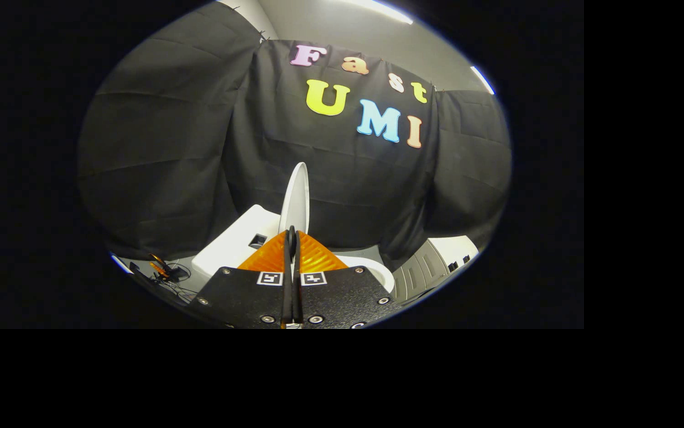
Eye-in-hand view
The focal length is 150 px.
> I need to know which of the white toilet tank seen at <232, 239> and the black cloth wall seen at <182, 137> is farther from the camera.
black cloth wall
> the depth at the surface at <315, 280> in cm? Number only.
5.9
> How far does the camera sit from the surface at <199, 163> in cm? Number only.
78.0
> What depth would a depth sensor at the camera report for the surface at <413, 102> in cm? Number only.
95.3
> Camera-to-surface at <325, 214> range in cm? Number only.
110.6
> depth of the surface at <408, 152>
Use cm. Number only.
100.4
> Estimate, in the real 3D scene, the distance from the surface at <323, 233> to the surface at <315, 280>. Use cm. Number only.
123.0
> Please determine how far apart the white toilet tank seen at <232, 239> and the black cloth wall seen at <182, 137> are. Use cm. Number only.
69.1
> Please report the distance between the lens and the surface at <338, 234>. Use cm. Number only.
114.7
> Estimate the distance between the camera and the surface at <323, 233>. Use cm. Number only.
114.6
